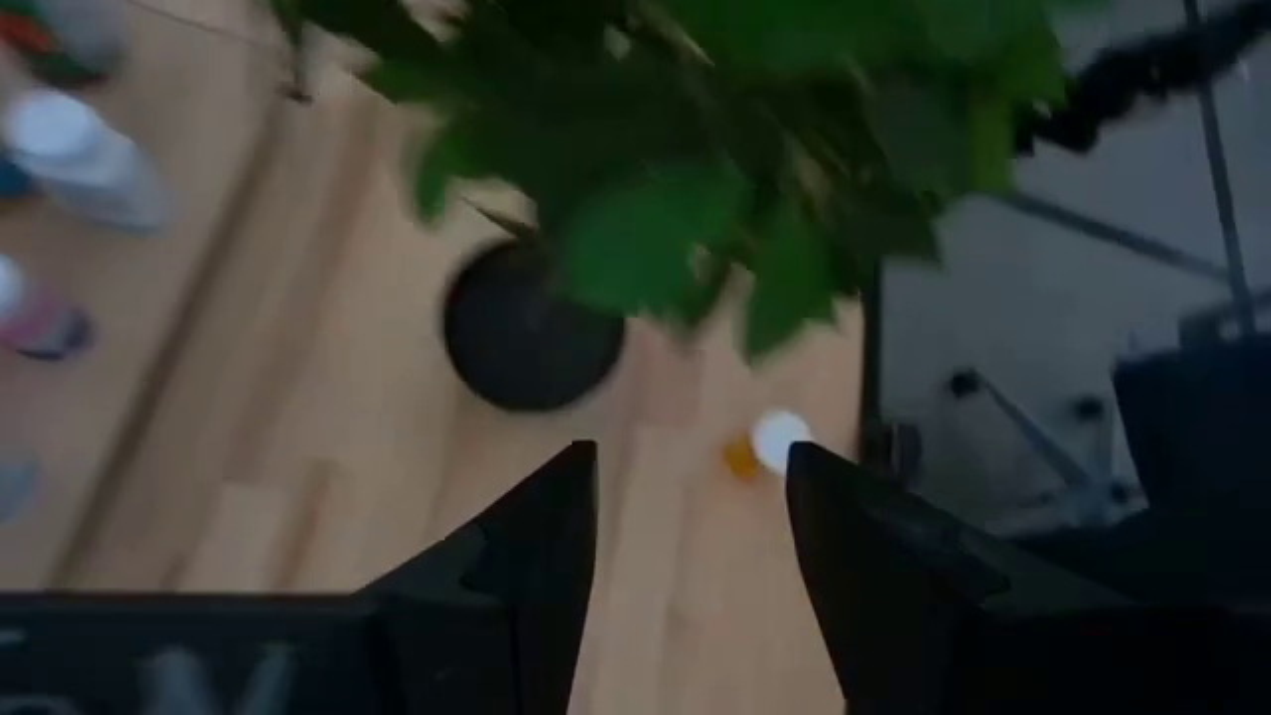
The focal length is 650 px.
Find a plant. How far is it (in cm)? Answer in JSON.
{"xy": [757, 136], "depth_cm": 13.5}
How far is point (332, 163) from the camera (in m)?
0.515
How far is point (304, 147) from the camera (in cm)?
51.2
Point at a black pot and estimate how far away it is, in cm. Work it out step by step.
Location: (531, 346)
Edges: (457, 279), (589, 390)
Size in the image = √((589 - 457)² + (390 - 279)²) = 172 px
True size ≈ 11.1 cm
Distance = focal length · true size / size in the image = 650 · 11.1 / 172 = 41.9 cm
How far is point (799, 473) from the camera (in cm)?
9.8
